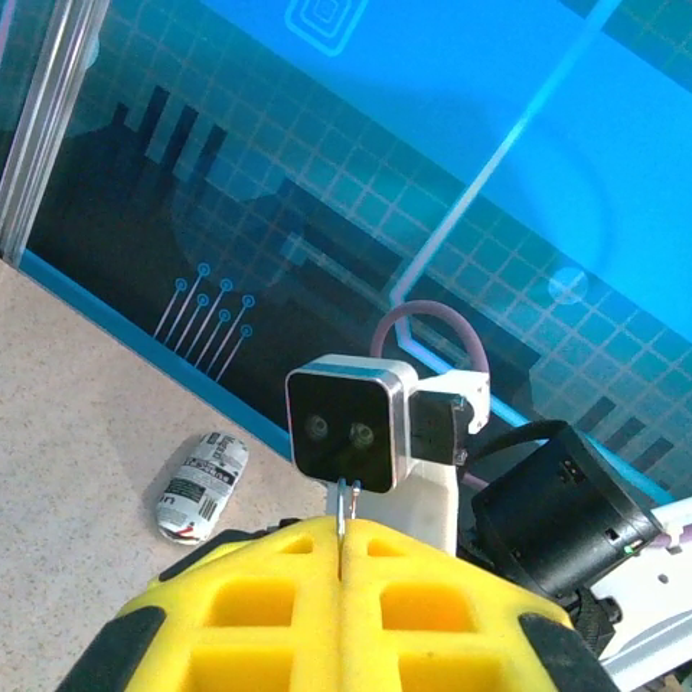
The true width of the small roll is 6 centimeters.
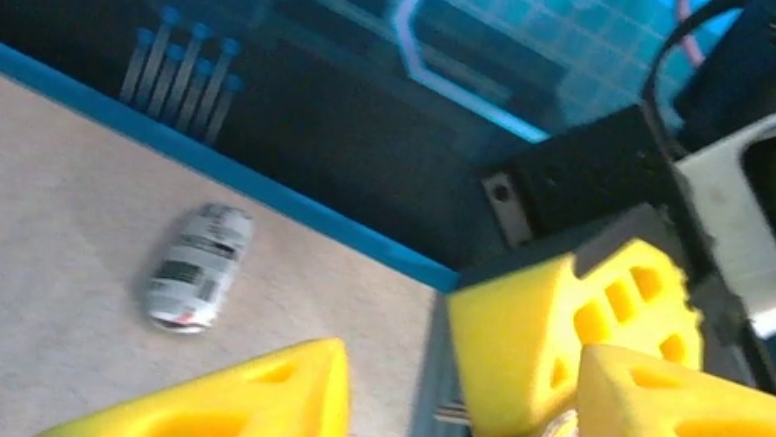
The true width of the small silver toy car is 6 centimeters.
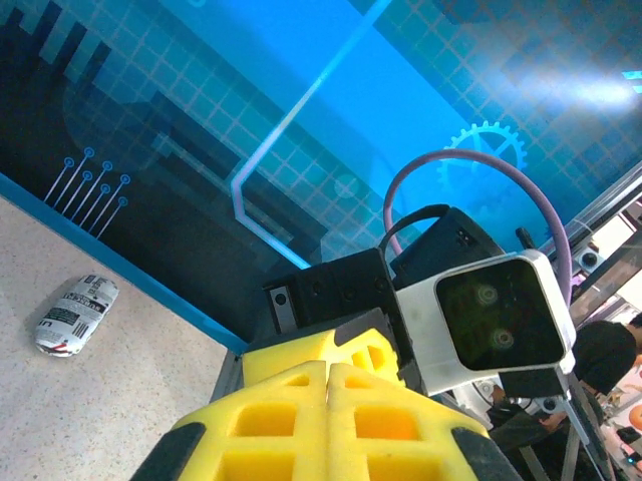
The true width of the small crumpled white packet is 7 centimeters.
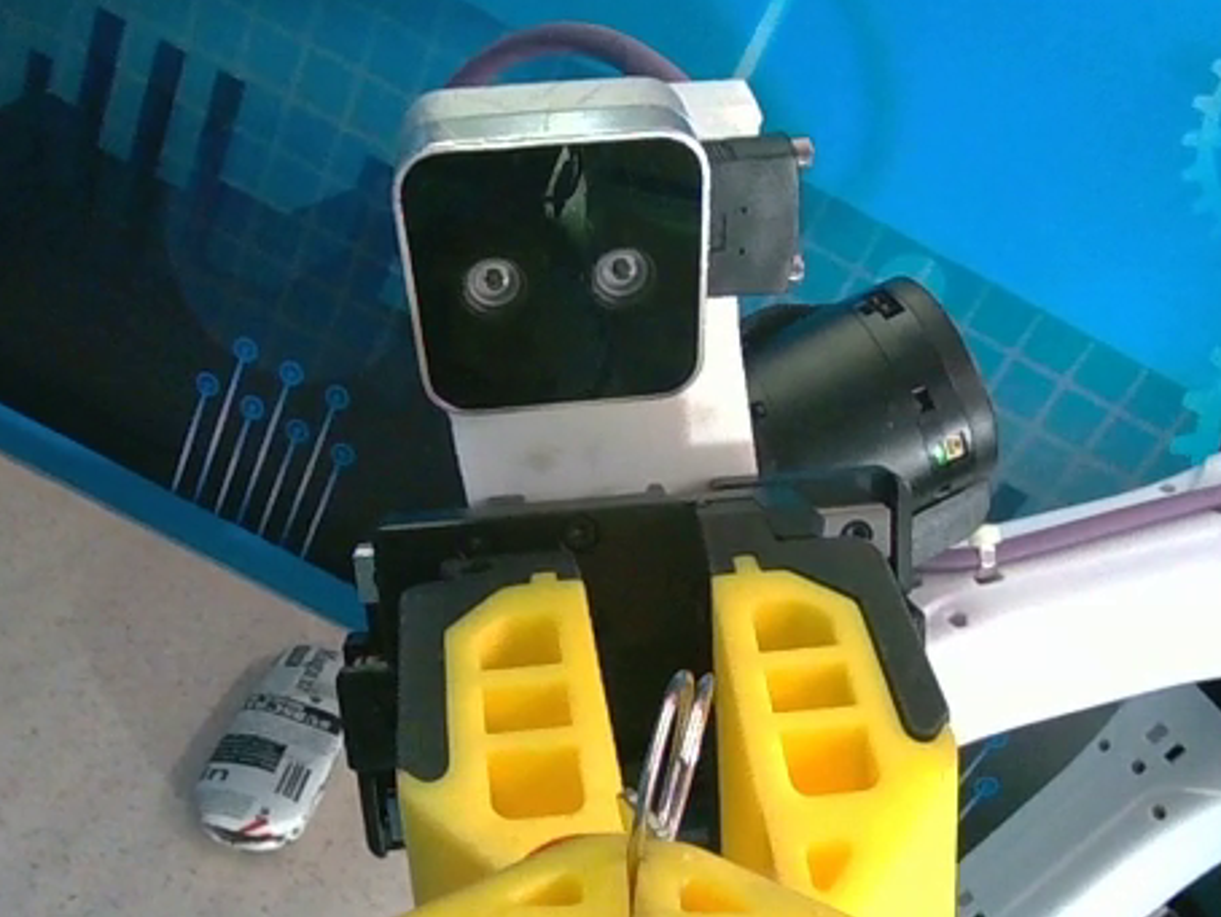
The true width of the small crumpled grey packet is 6 centimeters.
